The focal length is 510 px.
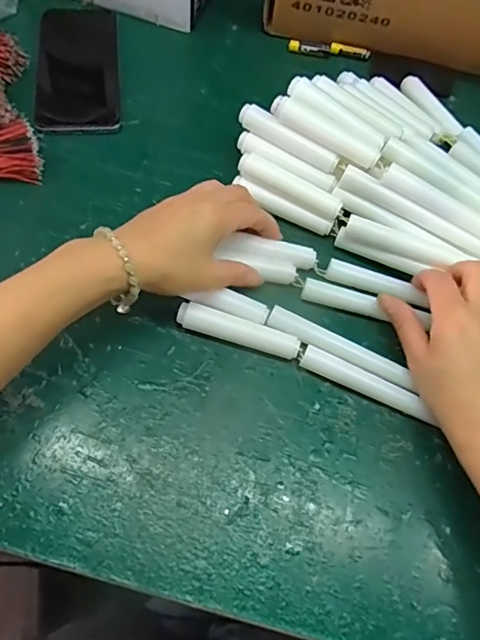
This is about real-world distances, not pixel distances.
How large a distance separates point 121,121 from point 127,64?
7.0 centimetres

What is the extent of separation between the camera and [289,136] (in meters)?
0.41

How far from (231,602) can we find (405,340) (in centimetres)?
20.4

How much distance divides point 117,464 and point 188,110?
32.2 centimetres

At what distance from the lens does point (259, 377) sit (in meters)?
0.36

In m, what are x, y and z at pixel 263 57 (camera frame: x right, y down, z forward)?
(0.024, -0.264, 0.511)

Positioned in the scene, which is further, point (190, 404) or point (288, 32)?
point (288, 32)

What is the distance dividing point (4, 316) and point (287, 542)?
0.708 ft

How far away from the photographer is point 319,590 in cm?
30.8

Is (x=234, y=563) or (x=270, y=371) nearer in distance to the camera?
(x=234, y=563)

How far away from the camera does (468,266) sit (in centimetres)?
35.5

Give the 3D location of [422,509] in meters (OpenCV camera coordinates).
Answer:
(0.120, 0.125, 0.334)

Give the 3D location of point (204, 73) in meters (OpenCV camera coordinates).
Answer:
(-0.034, -0.239, 0.493)

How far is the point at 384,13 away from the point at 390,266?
26.3 centimetres

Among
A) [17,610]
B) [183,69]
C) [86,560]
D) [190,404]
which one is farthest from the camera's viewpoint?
[17,610]

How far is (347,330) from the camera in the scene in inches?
15.21

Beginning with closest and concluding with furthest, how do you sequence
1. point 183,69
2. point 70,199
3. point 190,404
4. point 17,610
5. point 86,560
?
point 86,560
point 190,404
point 70,199
point 183,69
point 17,610

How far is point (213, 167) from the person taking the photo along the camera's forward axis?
45.4 cm

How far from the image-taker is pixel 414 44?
50.5 cm

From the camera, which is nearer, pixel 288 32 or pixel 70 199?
pixel 70 199

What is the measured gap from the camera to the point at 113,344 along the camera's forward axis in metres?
0.36

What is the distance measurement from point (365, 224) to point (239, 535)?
23.9cm

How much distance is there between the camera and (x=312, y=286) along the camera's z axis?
1.271 ft
